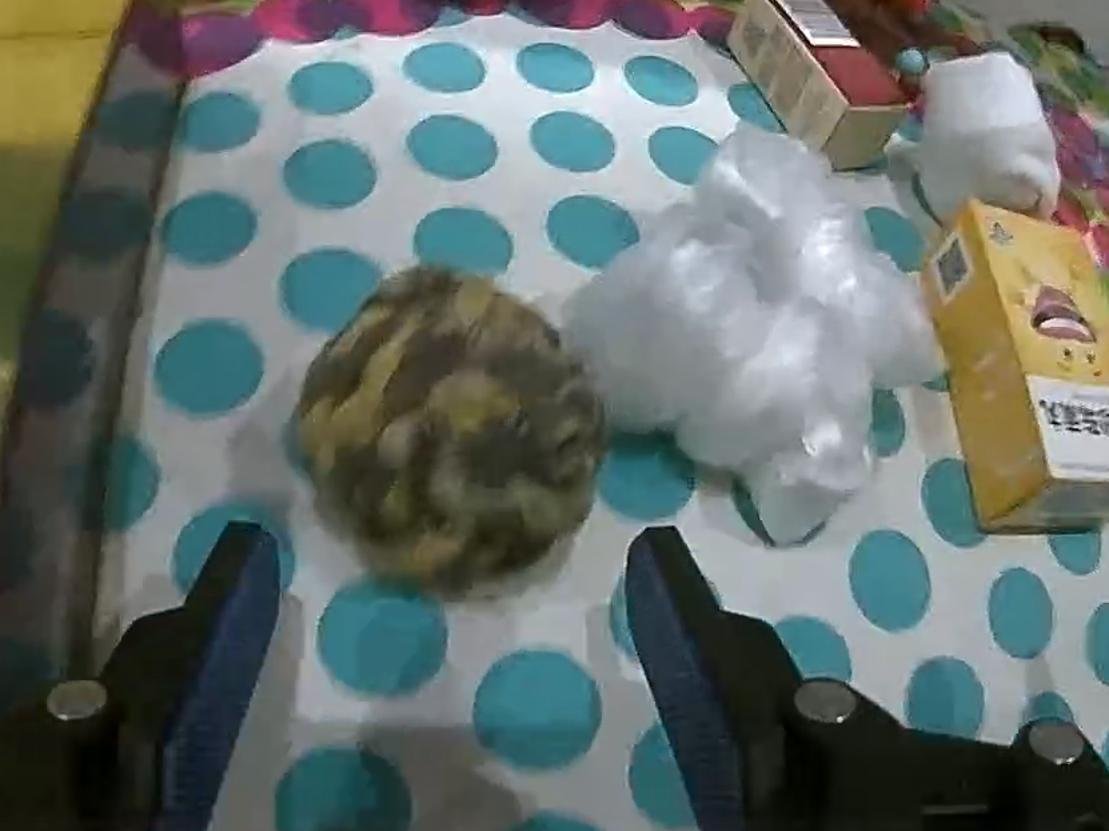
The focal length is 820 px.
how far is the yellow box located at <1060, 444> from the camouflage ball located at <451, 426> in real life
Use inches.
5.7
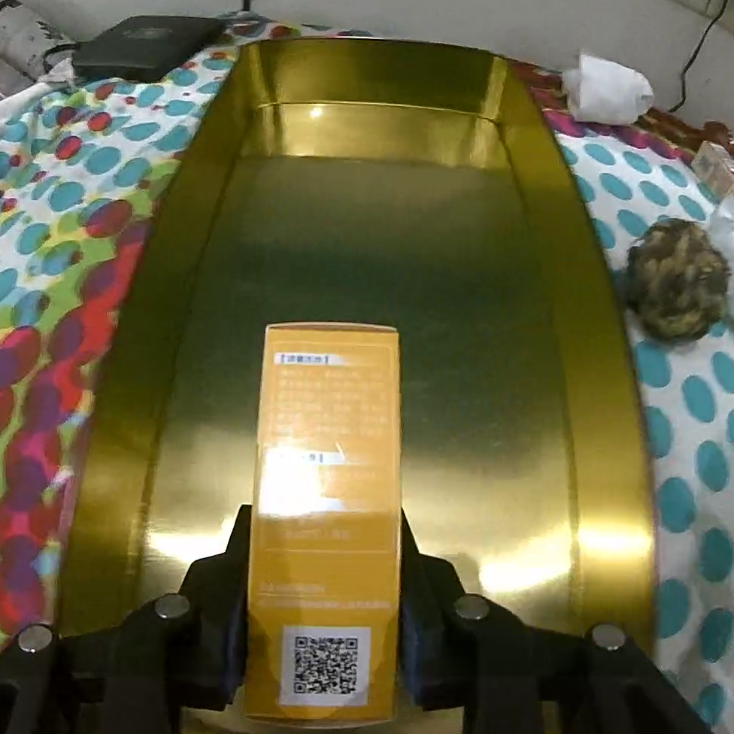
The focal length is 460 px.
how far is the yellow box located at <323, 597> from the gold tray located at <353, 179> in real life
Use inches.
8.0
